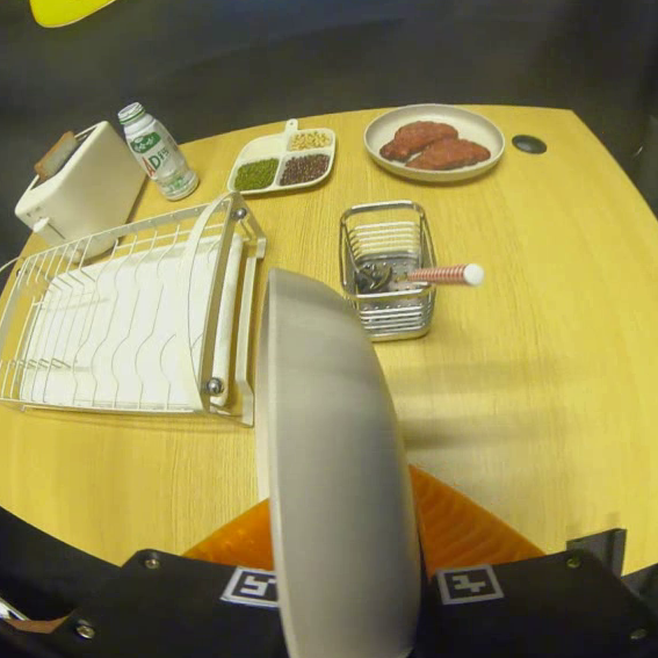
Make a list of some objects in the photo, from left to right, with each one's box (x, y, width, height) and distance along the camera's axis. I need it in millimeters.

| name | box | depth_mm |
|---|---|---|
| white toaster | [15, 121, 131, 134] | 417 |
| white divided dish | [20, 237, 223, 173] | 392 |
| white green bottle | [118, 102, 80, 99] | 425 |
| white divided dish | [226, 120, 111, 77] | 521 |
| metal wire basket | [339, 201, 97, 140] | 350 |
| reddish brown food | [379, 121, 78, 40] | 482 |
| reddish brown food | [406, 138, 84, 33] | 457 |

